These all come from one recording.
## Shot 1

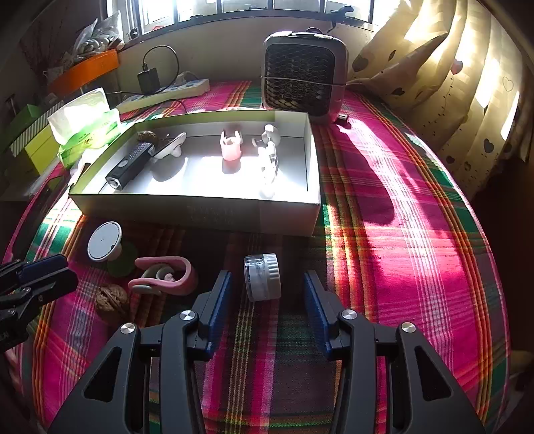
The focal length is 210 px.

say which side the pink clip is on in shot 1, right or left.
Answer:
left
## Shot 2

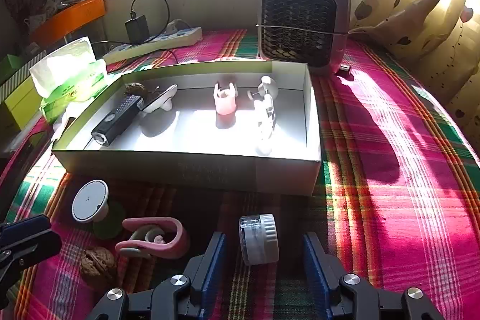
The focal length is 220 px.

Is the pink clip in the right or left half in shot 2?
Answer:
left
